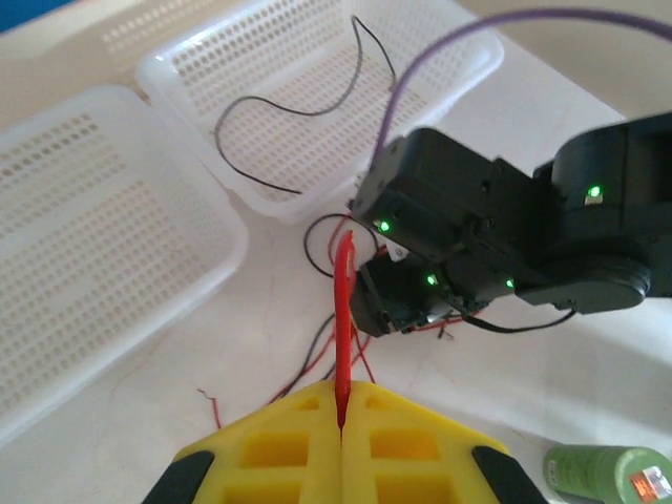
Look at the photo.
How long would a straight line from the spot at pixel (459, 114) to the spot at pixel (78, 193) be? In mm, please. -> 486 millimeters
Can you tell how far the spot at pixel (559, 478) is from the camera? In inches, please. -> 13.8 inches
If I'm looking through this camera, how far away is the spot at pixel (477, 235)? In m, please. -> 0.215 meters
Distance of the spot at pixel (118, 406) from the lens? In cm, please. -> 39.4 centimeters
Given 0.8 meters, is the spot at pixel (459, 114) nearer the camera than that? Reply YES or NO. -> YES
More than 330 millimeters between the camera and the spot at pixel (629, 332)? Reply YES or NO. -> YES
